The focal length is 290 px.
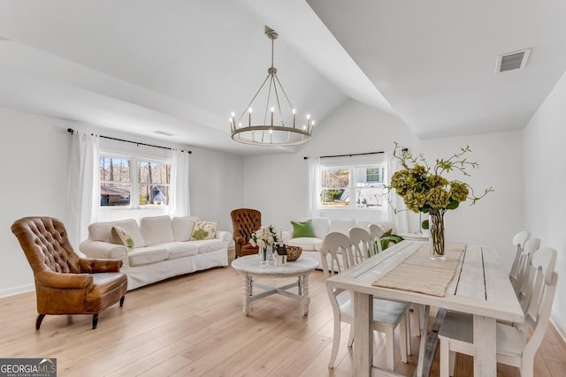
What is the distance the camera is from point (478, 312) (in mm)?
1275

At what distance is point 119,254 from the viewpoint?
3605 millimetres

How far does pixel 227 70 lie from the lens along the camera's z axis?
3854 mm

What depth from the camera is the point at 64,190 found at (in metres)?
4.13

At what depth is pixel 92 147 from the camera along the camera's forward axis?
14.3 ft

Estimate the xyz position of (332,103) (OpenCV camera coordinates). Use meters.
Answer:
(1.00, -1.71, 5.77)

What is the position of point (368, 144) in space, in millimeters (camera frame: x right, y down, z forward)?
(1688, -875, 5676)

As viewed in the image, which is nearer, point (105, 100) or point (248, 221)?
point (105, 100)

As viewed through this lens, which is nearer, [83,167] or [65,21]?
[65,21]

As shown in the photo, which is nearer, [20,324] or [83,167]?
[20,324]

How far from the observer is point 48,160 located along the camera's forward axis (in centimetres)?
398

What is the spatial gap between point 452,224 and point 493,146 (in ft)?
4.59

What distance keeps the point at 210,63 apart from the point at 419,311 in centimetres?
360

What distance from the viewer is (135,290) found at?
387cm

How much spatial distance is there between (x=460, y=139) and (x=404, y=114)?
188cm

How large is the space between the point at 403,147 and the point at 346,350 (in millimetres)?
3975

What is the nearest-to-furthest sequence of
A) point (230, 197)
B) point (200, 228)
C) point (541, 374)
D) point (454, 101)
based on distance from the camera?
point (541, 374)
point (454, 101)
point (200, 228)
point (230, 197)

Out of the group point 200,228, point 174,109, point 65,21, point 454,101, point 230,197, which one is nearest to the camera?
point 65,21

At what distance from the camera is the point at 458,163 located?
4906 millimetres

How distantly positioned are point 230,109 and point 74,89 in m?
2.06

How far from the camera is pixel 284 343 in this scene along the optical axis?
2.48 meters

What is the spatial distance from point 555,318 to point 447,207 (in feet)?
6.36

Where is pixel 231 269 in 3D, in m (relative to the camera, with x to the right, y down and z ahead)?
(-0.91, 1.43, 5.05)
